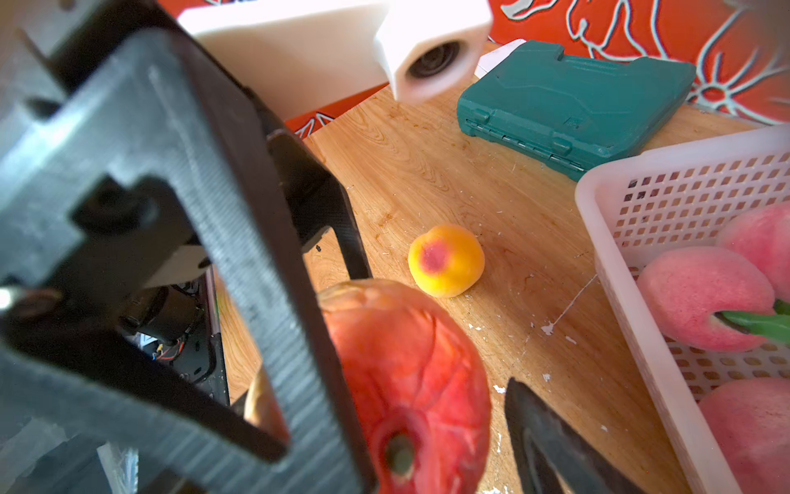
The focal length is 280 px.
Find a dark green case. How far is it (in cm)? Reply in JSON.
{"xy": [577, 112], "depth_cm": 35.9}
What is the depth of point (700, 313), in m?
0.203
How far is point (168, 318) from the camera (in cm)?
36.9
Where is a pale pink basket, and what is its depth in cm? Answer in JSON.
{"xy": [656, 201], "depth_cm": 25.4}
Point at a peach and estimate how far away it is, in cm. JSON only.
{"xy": [445, 252], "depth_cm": 27.9}
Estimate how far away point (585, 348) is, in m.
0.267
